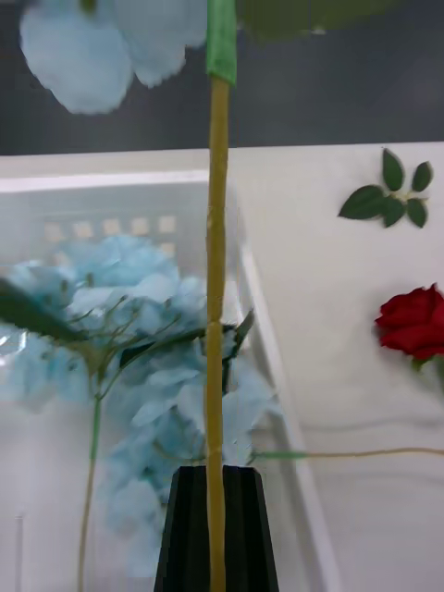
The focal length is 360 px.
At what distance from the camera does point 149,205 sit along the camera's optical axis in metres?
0.32

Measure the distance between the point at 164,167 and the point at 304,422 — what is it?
353 mm

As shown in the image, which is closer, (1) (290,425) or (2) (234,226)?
(1) (290,425)

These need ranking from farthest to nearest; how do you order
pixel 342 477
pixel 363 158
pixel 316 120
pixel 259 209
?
pixel 316 120 → pixel 363 158 → pixel 259 209 → pixel 342 477

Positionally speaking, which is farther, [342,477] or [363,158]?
[363,158]

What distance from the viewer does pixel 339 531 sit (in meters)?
0.31

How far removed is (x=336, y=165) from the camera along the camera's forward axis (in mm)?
519

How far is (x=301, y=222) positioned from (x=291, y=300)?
0.11 meters

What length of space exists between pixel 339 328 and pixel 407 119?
46.0cm

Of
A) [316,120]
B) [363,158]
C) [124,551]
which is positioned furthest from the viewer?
[316,120]

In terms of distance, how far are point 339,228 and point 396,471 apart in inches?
11.14

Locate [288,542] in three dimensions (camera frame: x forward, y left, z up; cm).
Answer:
(29.7, -5.6, -20.4)

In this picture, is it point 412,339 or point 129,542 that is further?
point 412,339

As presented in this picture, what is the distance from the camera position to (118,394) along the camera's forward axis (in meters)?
0.29

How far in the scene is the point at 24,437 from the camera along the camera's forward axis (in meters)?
0.30

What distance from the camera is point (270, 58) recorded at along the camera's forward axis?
2.141ft

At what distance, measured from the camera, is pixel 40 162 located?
45.2cm

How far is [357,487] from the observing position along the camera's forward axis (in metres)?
0.33

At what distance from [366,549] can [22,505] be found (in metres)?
0.29

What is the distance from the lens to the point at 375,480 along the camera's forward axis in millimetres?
334

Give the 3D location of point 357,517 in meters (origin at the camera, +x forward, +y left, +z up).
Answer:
(0.318, -0.122, -0.196)

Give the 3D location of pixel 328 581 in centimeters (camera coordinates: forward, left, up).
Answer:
(25.9, -7.9, -20.6)

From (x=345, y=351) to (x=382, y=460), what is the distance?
11.0 centimetres
